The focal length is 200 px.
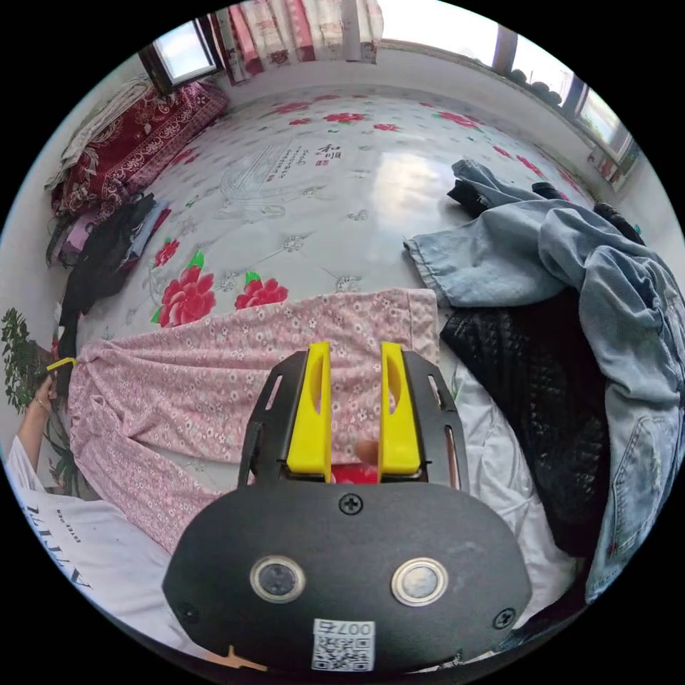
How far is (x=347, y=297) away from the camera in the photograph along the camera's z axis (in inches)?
10.98

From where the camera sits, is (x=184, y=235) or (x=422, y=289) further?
(x=184, y=235)

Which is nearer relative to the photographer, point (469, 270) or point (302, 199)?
point (469, 270)

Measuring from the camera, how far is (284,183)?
1.214 feet

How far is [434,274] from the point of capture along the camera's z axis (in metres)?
0.278

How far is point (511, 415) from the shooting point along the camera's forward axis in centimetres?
22.0

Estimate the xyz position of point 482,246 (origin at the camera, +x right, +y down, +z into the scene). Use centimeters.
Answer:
(25.1, -17.8, 27.6)

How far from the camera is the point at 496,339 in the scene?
0.240 m

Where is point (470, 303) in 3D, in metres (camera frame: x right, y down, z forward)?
(0.191, -0.065, 0.256)

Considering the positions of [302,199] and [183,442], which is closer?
[183,442]

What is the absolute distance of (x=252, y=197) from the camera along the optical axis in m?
0.367

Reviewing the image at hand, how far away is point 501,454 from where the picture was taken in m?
0.208

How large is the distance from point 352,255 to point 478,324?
0.225 metres

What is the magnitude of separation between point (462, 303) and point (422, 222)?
0.184 metres

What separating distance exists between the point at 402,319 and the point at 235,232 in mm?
372

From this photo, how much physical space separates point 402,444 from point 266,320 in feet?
0.875

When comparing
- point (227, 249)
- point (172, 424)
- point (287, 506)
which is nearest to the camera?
point (287, 506)

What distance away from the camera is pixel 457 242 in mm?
298

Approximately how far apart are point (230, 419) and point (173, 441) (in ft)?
0.484

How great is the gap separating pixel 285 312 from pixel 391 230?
9.22 inches

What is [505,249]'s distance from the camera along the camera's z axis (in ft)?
0.816

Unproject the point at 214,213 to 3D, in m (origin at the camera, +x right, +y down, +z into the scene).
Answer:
(-0.308, -0.327, 0.369)

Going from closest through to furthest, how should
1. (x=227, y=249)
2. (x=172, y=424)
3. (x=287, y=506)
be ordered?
(x=287, y=506) < (x=172, y=424) < (x=227, y=249)
